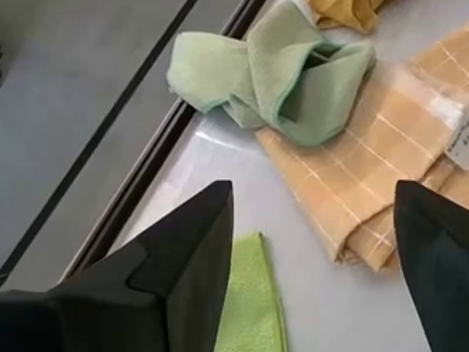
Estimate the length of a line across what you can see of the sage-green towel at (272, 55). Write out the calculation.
Actual size ~ 16.6 cm
Edges: (246, 128), (291, 3)
Apparent size = sqrt((291 - 246)**2 + (128 - 3)**2) = 133 px
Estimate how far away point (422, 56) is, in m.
0.494
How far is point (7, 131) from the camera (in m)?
2.456
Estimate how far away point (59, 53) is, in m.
2.654
